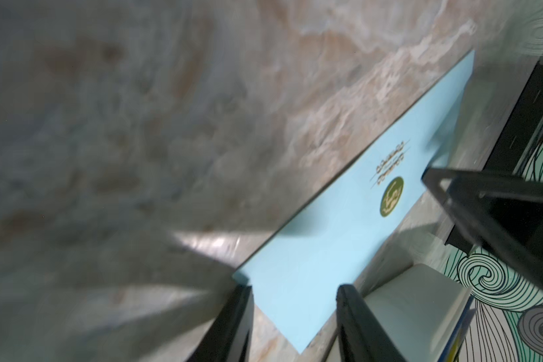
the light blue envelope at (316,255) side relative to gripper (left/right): right
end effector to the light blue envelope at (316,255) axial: 31 mm
